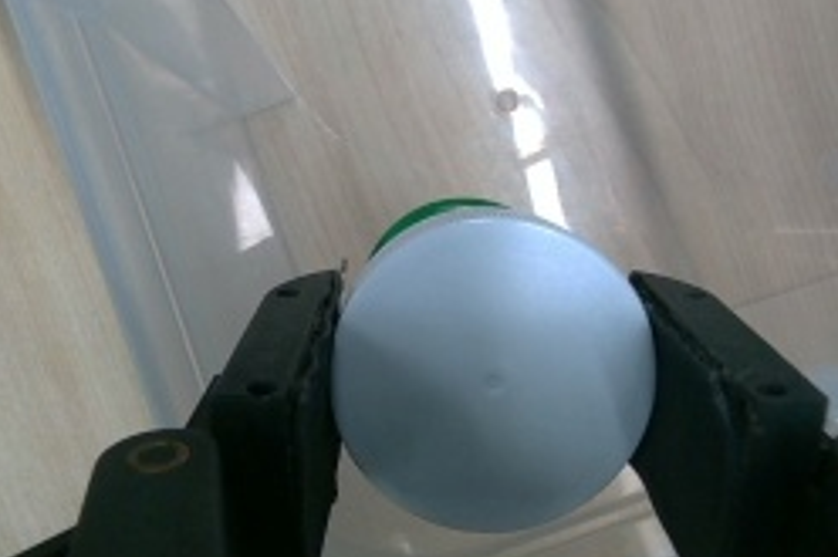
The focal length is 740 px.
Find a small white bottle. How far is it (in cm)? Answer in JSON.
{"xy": [484, 369], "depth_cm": 8.7}
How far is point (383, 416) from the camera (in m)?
0.088
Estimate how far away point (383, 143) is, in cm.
19.3
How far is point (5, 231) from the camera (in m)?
0.194
